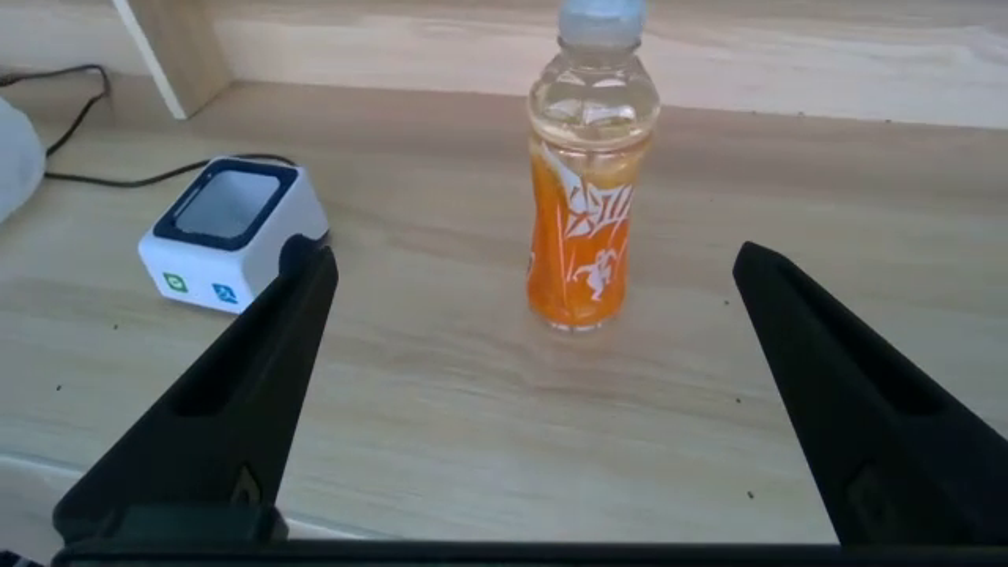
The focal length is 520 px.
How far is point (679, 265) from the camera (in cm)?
41.1
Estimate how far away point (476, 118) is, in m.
0.575
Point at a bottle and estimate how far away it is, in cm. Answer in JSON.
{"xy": [592, 96], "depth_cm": 23.6}
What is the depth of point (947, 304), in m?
0.373
